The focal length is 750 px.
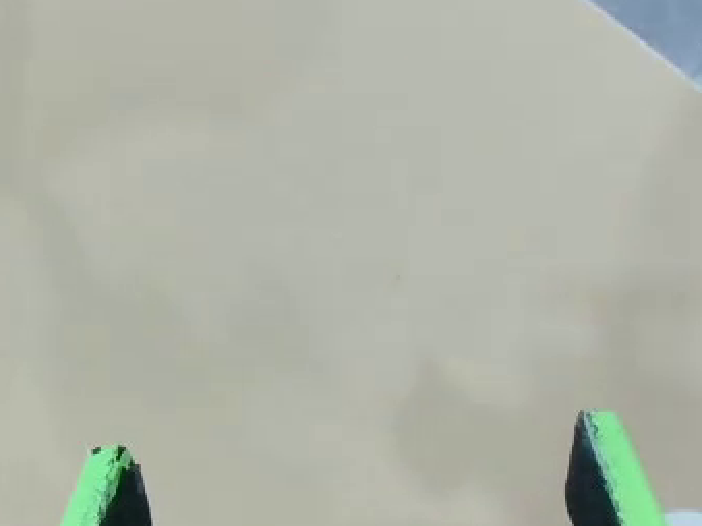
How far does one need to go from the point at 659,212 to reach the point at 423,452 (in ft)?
0.64

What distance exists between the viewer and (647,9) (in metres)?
1.17

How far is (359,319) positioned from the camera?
1.450 ft

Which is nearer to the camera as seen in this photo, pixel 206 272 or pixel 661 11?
pixel 206 272

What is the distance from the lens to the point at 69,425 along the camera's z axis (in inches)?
18.65

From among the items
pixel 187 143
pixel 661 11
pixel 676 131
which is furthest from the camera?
pixel 661 11

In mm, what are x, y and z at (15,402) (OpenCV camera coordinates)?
(-236, 99, 487)

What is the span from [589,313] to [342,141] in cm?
18.1

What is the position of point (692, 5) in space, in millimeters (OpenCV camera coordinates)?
(596, -440, 1151)

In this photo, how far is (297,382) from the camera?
1.456 feet

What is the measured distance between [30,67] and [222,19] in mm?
162

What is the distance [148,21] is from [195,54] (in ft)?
0.17

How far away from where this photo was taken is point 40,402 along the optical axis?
48.2cm

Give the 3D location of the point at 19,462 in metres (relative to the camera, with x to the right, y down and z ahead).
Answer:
(-0.231, 0.142, 0.479)

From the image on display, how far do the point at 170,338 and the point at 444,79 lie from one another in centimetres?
23.7

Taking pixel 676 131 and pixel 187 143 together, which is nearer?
pixel 676 131

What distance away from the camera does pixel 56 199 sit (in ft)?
1.65

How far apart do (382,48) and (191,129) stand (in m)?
0.14

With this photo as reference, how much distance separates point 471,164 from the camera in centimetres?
44.1

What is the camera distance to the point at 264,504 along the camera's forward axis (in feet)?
1.43

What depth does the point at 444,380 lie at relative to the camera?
16.75 inches

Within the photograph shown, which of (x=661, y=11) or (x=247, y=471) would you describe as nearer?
(x=247, y=471)

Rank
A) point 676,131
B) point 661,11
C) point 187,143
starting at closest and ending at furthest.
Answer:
point 676,131, point 187,143, point 661,11
